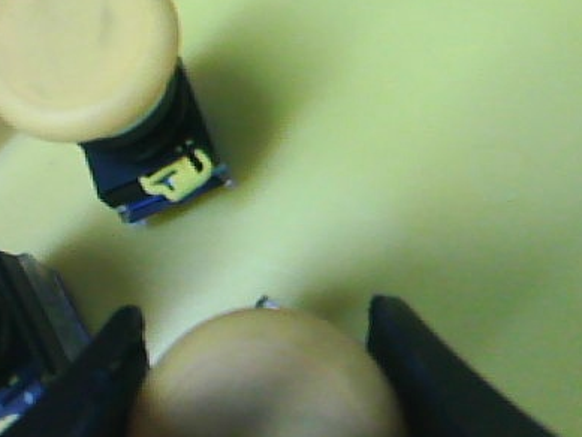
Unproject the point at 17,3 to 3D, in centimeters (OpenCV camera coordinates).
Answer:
(-5.2, -4.0, 13.5)

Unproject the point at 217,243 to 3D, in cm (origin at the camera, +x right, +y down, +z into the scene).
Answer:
(-2.0, 0.7, 19.9)

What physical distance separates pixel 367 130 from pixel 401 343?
0.361 ft

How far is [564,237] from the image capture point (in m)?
0.191

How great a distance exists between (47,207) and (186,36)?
6.4 cm

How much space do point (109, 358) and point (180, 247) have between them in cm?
10.3

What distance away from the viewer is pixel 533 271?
19.0cm

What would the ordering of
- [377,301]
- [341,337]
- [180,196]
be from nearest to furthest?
1. [341,337]
2. [377,301]
3. [180,196]

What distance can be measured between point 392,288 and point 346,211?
0.076ft

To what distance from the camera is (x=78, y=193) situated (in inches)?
8.09

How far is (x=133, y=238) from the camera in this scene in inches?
7.91

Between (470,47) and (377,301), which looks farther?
(470,47)

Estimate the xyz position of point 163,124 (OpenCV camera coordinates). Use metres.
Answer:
(-0.028, -0.021, 0.161)

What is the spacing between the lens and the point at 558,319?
187mm

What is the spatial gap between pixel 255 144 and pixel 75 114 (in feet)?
0.263

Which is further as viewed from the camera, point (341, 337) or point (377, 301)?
point (377, 301)

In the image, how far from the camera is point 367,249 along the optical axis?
19.5 cm

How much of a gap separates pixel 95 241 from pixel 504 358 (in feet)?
0.362

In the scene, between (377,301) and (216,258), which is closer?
(377,301)

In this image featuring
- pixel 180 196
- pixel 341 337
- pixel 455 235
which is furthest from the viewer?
pixel 455 235

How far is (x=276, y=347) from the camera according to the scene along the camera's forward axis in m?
0.093

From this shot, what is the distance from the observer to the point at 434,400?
3.42 inches

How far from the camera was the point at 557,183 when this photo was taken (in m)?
0.194
